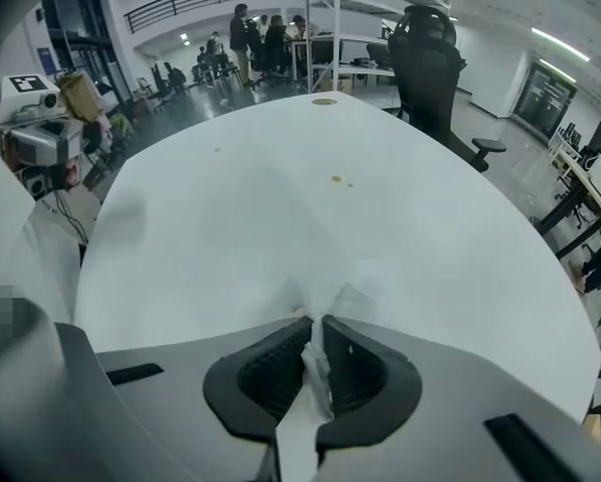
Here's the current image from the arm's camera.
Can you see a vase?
no

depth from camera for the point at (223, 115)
0.352 m

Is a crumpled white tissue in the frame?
yes

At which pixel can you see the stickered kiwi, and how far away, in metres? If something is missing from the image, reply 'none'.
none

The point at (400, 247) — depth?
0.130 m

